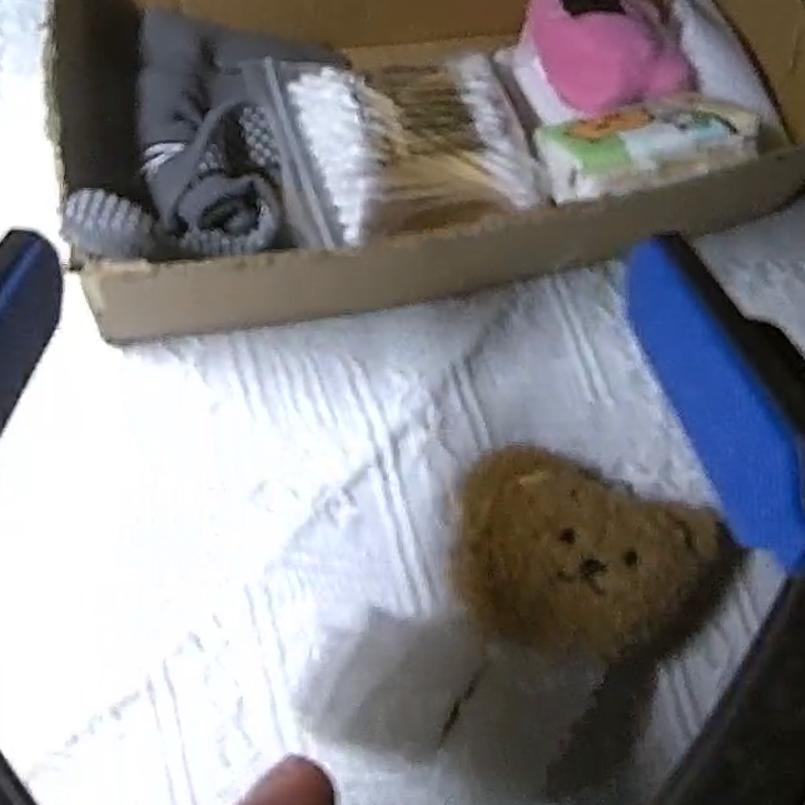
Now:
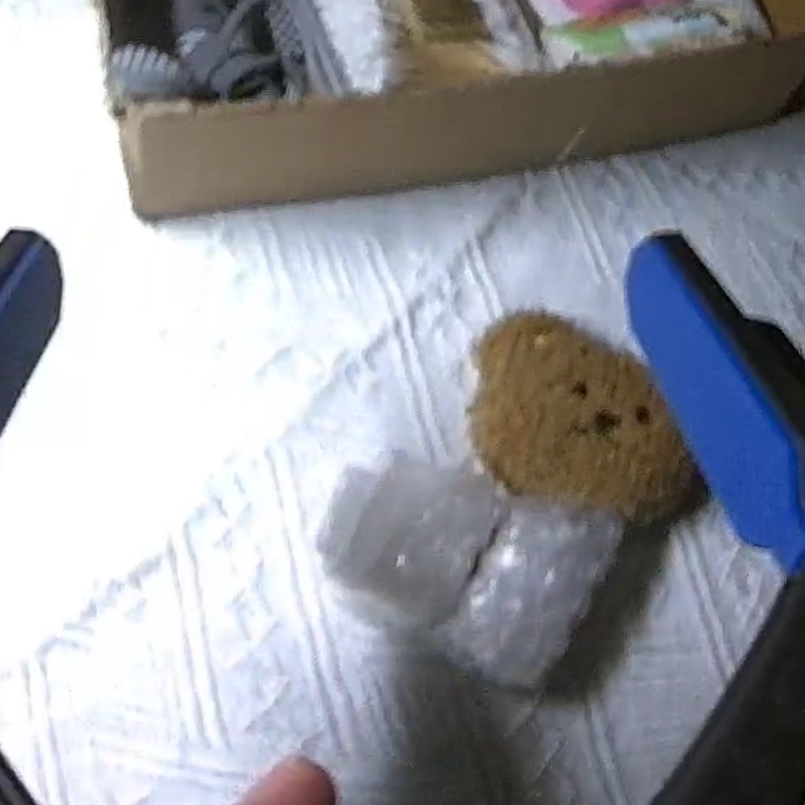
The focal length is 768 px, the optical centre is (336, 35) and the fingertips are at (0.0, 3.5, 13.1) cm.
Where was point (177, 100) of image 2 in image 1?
[136, 260]
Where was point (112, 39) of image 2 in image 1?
[66, 180]
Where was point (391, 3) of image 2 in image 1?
[373, 111]
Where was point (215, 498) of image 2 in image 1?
[193, 635]
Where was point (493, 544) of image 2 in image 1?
[472, 693]
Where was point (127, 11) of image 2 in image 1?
[90, 118]
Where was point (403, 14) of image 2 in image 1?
[387, 124]
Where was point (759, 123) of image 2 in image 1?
[763, 213]
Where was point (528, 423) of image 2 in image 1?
[512, 573]
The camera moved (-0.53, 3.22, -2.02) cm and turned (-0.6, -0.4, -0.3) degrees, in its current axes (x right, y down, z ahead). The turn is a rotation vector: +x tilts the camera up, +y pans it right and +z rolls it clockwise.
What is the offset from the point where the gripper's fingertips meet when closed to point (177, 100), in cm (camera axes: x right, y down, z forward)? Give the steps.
Same point in image 1: (136, 260)
Lens distortion: large, but it mostly cancels out here
With the camera's turn undone = (136, 260) rotated by (0.6, 0.4, 0.3) degrees = (141, 250)
Shift in y = 250 - 100 = 150 px
Pixels from centre = 250 - 35 = 215 px
Depth = (focal length · move down - pixels from centre · move ahead) / shift = (768 · 3.22 - 215 · (-2.02)) / 150 = (2472.96 - (-434.3)) / 150 = 2907.26 / 150 = 19.4 cm
Right of the camera = (x - centre x) · depth / focal length = (177 - 336) · 19.4 / 768 = -4.0 cm
Down from the camera = (y - centre y) · depth / focal length = (100 - 35) · 19.4 / 768 = 1.6 cm
Offset = (right, down, depth) - fingertips = (-4.0, 1.6, 19.4) - (0.0, 3.5, 13.1) = (-4.0, -1.9, 6.3) cm
Between the fingers? no
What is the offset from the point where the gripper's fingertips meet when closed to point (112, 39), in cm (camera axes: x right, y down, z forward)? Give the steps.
Same point in image 1: (66, 180)
Lens distortion: large, but it mostly cancels out here
With the camera's turn undone = (66, 180) rotated by (0.6, 0.4, 0.3) degrees = (72, 170)
Shift in y = 170 - 39 = 131 px
Pixels from centre = 170 - 35 = 135 px
Depth = (focal length · move down - pixels from centre · move ahead) / shift = (768 · 3.22 - 135 · (-2.02)) / 131 = (2472.96 - (-272.7)) / 131 = 2745.66 / 131 = 21.0 cm
Right of the camera ≈ -6.3 cm
Down from the camera ≈ 0.1 cm
Offset = (right, down, depth) - fingertips = (-6.3, 0.1, 21.0) - (0.0, 3.5, 13.1) = (-6.3, -3.4, 7.9) cm
Between the fingers? no
